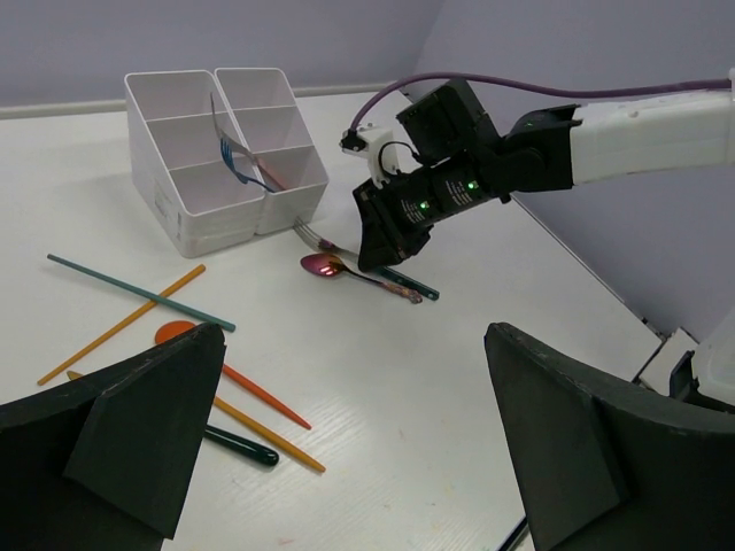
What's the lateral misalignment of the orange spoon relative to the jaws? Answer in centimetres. left by 10.0 centimetres
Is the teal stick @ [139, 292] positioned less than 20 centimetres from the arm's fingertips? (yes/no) no
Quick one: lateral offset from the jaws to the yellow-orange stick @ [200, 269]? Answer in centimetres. left by 17.9 centimetres
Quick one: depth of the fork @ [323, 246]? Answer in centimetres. approximately 57.4 centimetres
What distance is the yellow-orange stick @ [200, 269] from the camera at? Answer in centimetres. approximately 48.8 centimetres
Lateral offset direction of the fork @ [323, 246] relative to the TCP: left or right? left
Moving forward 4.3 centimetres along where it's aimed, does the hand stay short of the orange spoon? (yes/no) yes
